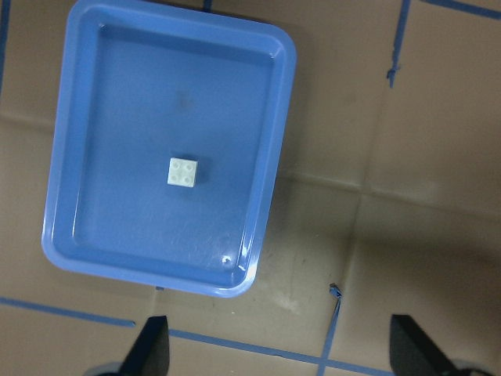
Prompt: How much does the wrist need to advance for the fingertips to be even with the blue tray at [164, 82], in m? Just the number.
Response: 0.308

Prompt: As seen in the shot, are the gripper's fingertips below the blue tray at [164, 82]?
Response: yes

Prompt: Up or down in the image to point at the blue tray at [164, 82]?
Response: up

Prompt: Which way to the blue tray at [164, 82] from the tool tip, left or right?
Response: left

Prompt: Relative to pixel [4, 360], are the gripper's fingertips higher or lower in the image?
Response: higher

